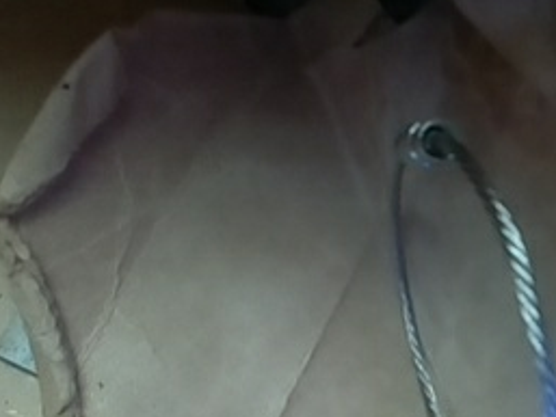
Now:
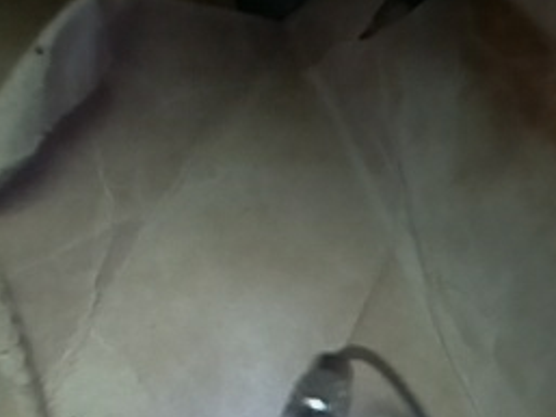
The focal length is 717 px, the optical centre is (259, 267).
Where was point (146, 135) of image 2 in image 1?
[160, 137]
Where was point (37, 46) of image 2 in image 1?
[64, 82]
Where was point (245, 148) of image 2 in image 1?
[248, 144]
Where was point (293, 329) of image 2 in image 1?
[283, 308]
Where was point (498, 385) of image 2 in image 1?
[457, 357]
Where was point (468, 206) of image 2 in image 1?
[443, 199]
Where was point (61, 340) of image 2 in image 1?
[91, 320]
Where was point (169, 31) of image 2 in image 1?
[181, 42]
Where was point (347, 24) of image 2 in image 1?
[342, 28]
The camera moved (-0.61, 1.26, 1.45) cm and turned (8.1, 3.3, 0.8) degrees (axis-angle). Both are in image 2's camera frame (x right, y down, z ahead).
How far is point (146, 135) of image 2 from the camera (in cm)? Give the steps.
Same point in image 1: (160, 137)
Lens distortion: small
Without the rotation = (160, 137) rotated by (-8.1, -3.3, -0.8) degrees = (118, 241)
Shift in y = 241 - 135 = 106 px
Pixels from centre = 241 - 267 = -26 px
Depth = (focal length × move down - pixels from centre × move ahead) / shift = (717 × 1.26 - (-26) × 1.45) / 106 = (903.42 - (-37.7)) / 106 = 941.12 / 106 = 8.9 cm
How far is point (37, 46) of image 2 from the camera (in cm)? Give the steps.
Same point in image 1: (64, 82)
Lens distortion: small
Without the rotation = (64, 82) rotated by (-8.1, -3.3, -0.8) degrees = (23, 188)
Shift in y = 188 - 46 = 142 px
Pixels from centre = 188 - 267 = -79 px
Depth = (focal length × move down - pixels from centre × move ahead) / shift = (717 × 1.26 - (-79) × 1.45) / 142 = (903.42 - (-114.55)) / 142 = 1017.97 / 142 = 7.2 cm
